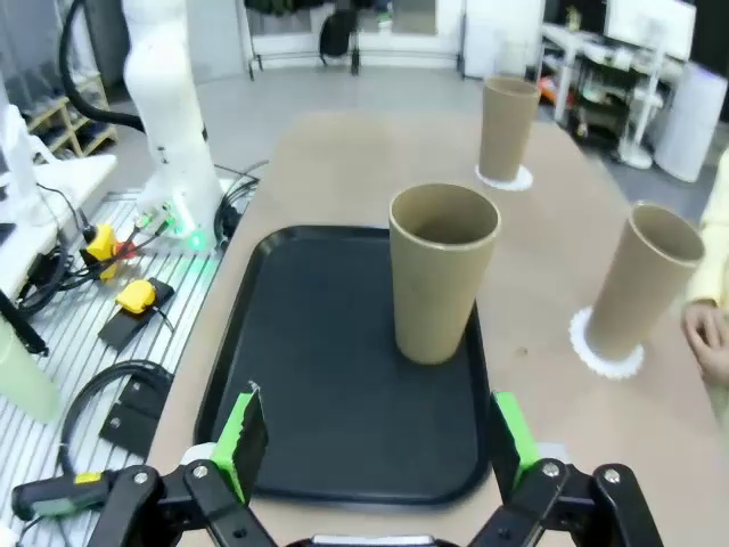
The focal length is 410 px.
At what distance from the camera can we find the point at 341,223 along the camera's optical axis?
21.89 inches

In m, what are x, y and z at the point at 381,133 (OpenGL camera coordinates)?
(0.030, 0.290, -0.746)

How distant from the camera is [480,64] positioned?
3340 millimetres

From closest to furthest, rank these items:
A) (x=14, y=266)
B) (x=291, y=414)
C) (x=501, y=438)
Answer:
1. (x=501, y=438)
2. (x=291, y=414)
3. (x=14, y=266)

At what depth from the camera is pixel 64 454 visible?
1.459 feet

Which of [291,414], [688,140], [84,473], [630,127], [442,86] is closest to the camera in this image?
[291,414]

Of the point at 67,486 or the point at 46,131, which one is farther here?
the point at 46,131

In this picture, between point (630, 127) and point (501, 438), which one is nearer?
point (501, 438)

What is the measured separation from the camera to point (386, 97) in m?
3.037

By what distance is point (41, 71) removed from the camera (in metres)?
2.329

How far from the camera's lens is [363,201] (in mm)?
591

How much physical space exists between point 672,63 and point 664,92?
0.306 metres

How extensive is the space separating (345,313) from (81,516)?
0.455m

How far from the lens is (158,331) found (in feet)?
2.007

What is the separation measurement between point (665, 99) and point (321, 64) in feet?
10.232

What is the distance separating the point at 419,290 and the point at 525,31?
4.049 metres

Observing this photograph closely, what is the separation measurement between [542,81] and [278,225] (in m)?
3.009

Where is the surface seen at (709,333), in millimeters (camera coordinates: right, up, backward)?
(484, -65, -433)

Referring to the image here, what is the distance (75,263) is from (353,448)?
701 mm

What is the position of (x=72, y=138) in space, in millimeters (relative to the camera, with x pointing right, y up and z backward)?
(-2114, 1072, -2303)

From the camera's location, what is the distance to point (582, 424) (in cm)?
34.4

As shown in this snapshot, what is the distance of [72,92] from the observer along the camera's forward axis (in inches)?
20.64

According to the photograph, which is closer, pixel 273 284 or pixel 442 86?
pixel 273 284
